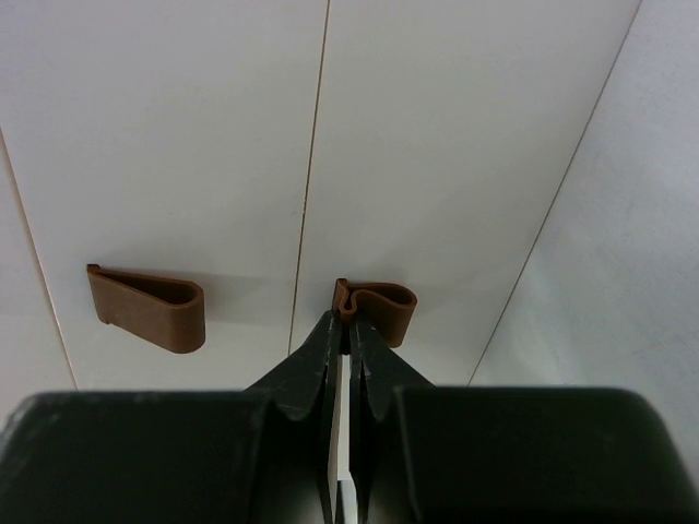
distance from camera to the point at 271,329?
Approximately 5.8 in.

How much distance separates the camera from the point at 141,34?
Approximately 3.8 in.

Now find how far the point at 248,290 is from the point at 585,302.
Approximately 3.9 in.

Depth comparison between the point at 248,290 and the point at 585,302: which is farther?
The point at 248,290.

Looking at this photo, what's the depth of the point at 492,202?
Approximately 5.0 in.

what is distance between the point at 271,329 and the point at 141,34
Approximately 3.7 in.

